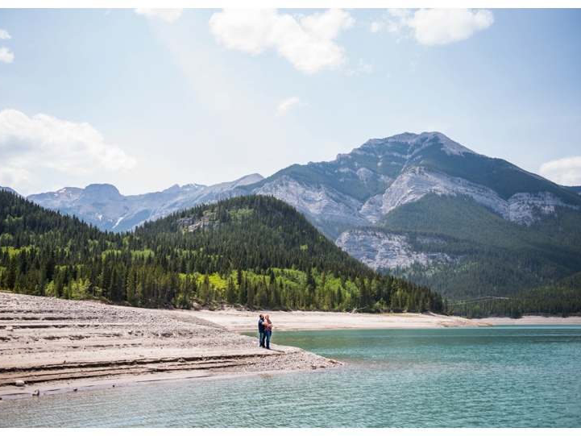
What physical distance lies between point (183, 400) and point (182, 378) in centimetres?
648

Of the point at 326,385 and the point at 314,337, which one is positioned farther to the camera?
the point at 314,337

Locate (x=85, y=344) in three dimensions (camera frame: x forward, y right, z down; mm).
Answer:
(34582, -13111, 8096)

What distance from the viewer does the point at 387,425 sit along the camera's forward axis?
22520 millimetres

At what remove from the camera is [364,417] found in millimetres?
23717

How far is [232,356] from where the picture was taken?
3822 centimetres

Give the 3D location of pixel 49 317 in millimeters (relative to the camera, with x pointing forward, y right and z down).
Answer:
(38828, -17338, 7182)

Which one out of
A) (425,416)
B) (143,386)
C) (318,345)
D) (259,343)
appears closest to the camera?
(425,416)

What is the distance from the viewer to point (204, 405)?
25.2 meters

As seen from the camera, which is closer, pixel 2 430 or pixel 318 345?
pixel 2 430

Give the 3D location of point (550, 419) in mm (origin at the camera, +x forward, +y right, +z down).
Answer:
(23753, 11366, 8795)

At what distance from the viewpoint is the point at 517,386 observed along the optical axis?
32616 mm

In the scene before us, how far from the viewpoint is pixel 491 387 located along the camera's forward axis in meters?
32.2

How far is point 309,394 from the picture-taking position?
93.0 feet

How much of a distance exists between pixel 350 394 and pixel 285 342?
3236 centimetres

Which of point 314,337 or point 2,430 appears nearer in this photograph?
point 2,430

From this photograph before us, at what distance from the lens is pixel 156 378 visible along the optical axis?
31.6 m

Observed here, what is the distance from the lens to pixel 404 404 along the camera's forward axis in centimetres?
2613

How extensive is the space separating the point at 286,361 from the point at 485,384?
541 inches

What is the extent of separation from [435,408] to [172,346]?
2010 centimetres

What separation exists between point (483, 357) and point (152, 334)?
99.9ft

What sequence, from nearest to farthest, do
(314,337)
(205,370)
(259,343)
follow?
(205,370) < (259,343) < (314,337)

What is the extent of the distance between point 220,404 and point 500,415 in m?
12.8
